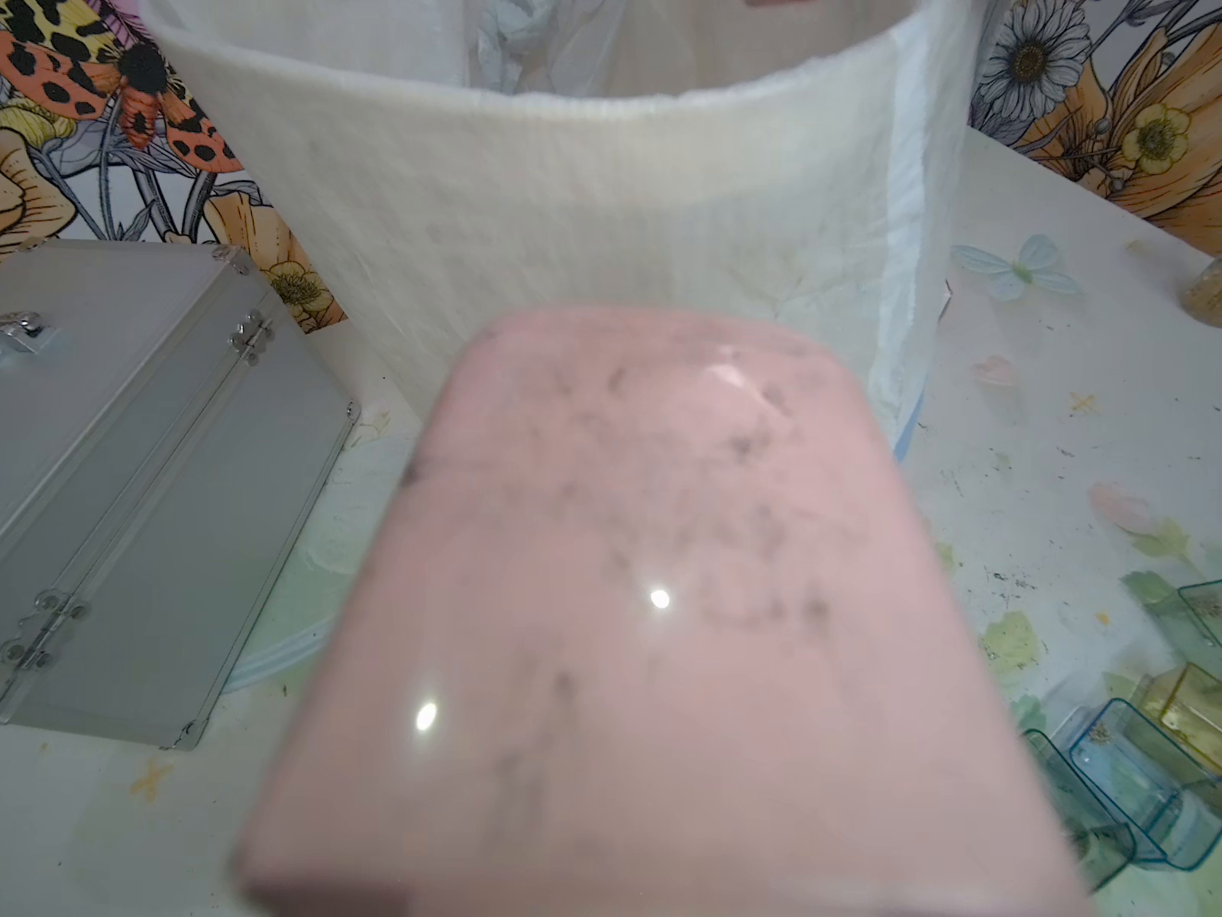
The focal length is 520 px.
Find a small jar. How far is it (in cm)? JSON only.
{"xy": [1220, 291], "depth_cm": 43.9}
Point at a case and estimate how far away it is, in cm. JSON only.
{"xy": [136, 415], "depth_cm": 27.3}
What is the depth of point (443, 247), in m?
0.14
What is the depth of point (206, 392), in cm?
31.2
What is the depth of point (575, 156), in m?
0.10
